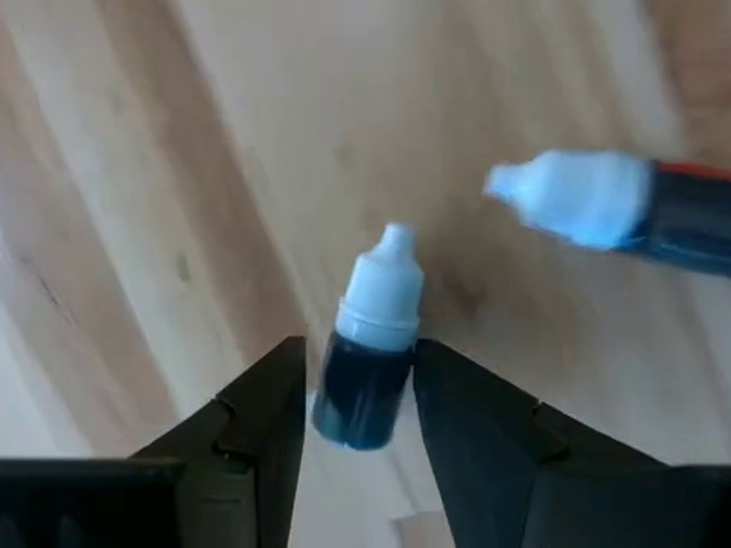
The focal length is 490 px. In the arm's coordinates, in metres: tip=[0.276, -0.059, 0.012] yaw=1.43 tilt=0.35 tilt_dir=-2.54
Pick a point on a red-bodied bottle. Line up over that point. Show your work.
Red-bodied bottle: at (663, 213)
Going straight down, the gripper lands at: (368, 364)
Gap right in the image ≈ 0.054 m
Gap up in the image ≈ 0.033 m
Image right, in the arm's axes = (cos(yaw), sin(yaw)) = (cos(1.43), sin(1.43)) = (0.140, 0.990)
Image up, in the arm's axes = (-sin(yaw), cos(yaw)) = (-0.990, 0.140)
Move = gap right · image right + gap up · image up = 0.054 · (0.140, 0.990) + 0.033 · (-0.990, 0.140) = (-0.025, 0.058) m
Goal = tip + move = (0.276, -0.059) + (-0.025, 0.058) = (0.251, -0.001) m
Length of the move = √((-0.025)² + 0.058²) = 0.063 m
Lined up already (within 0.02 m)? 0.063 ≥ 0.02, so no
